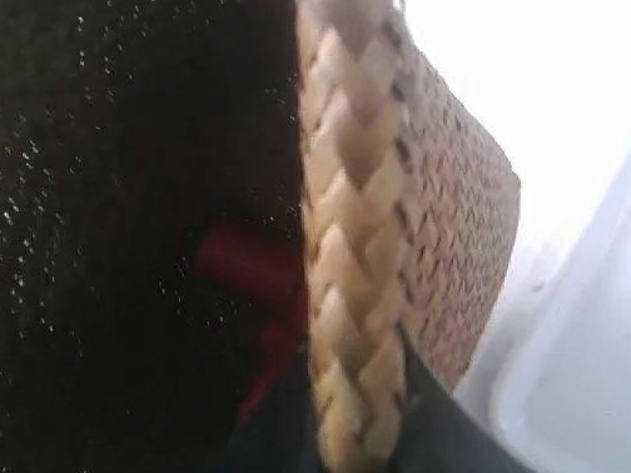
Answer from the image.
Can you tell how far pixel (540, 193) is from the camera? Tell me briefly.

I'd estimate 40.6 cm.

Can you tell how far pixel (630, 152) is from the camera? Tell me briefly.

I'd estimate 40.6 cm.

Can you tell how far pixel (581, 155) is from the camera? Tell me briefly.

I'd estimate 41.4 cm.

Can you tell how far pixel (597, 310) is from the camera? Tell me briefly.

I'd estimate 35.4 cm.

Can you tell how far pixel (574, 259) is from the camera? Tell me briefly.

I'd estimate 37.4 cm.

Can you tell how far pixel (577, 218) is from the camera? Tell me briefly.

I'd estimate 38.9 cm.

